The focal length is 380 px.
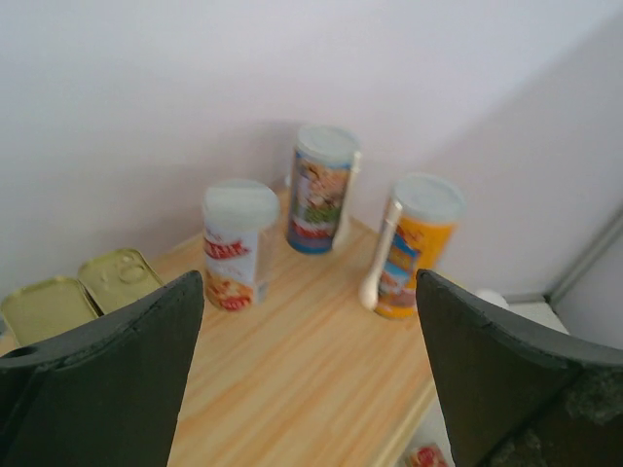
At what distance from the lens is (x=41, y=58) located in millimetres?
403

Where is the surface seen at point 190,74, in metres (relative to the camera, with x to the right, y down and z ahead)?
(-0.146, -0.188, 0.443)

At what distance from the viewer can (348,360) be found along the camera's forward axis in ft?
1.172

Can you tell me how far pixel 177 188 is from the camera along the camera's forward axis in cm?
54.3

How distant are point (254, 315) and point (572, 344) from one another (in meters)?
0.330

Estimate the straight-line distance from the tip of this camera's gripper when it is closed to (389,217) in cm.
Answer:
19.3

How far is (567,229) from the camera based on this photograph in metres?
0.778

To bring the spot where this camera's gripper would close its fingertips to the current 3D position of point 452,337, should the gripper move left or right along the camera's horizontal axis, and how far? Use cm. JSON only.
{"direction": "right", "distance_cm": 4.3}

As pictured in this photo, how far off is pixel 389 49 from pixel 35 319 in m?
0.462

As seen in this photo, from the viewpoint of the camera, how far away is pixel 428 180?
1.138ft

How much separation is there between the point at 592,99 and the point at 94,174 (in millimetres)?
734

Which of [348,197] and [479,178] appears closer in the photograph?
[348,197]

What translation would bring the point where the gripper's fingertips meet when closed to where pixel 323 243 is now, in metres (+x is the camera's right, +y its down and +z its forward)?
(0.013, -0.007, 0.299)

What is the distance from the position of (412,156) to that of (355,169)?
0.233 meters

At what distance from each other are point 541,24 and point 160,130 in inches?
20.05

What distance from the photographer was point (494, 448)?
8.6cm

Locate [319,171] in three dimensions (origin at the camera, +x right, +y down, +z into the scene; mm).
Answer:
(5, -62, 376)

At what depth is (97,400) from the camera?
76mm

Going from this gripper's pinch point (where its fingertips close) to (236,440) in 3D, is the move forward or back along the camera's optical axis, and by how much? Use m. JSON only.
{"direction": "forward", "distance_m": 0.141}

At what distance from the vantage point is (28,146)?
1.522ft

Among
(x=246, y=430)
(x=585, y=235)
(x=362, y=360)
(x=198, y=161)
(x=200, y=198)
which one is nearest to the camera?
(x=246, y=430)

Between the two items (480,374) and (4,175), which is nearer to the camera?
(480,374)

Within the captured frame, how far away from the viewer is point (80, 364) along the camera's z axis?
0.231 feet

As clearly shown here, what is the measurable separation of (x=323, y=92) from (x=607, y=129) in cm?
48.9

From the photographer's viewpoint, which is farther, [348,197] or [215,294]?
[348,197]

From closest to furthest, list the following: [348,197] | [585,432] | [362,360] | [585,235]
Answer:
1. [585,432]
2. [362,360]
3. [348,197]
4. [585,235]

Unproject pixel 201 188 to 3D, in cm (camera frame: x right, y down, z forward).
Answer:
(-16.5, -6.7, 55.0)
